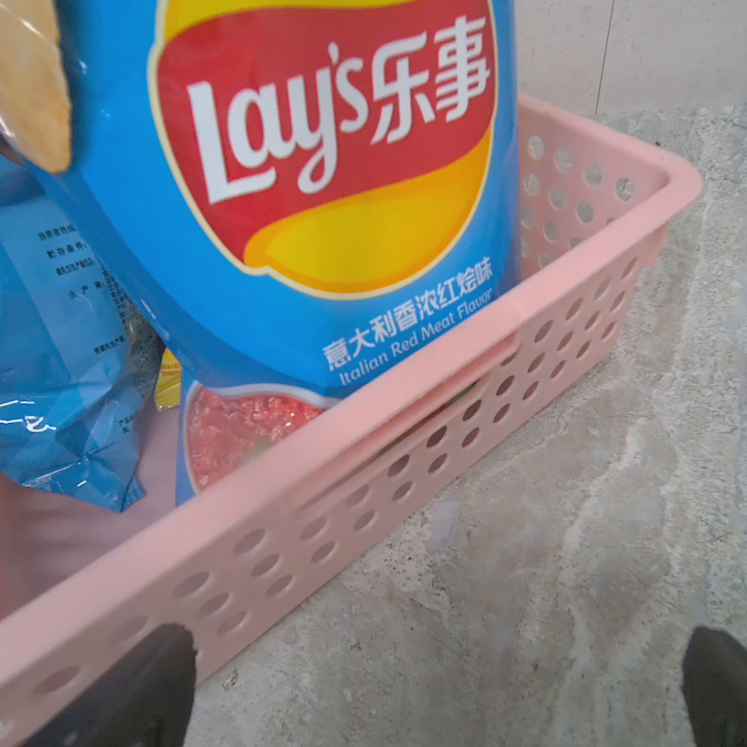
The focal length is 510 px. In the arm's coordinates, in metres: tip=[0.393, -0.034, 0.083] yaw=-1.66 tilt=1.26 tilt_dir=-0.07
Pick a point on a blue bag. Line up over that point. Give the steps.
Blue bag: at (331, 134)
Going straight down, the gripper lands at: (457, 744)
Offset right in the picture ≈ -0.021 m
Offset up in the picture ≈ 0.077 m
Picture right, in the arm's axes = (cos(yaw), sin(yaw)) = (cos(-1.66), sin(-1.66)) = (-0.089, -0.996)
Picture up, in the arm's axes = (-sin(yaw), cos(yaw)) = (0.996, -0.089)
Move = offset right × picture right + offset up × picture up = -0.021 × (-0.089, -0.996) + 0.077 × (0.996, -0.089) = (0.079, 0.014) m
Goal = tip + move = (0.393, -0.034) + (0.079, 0.014) = (0.472, -0.020) m
Distance to move = √(0.079² + 0.014²) = 0.080 m
Lined up before moving (within 0.02 m)? 0.080 ≥ 0.02, so no
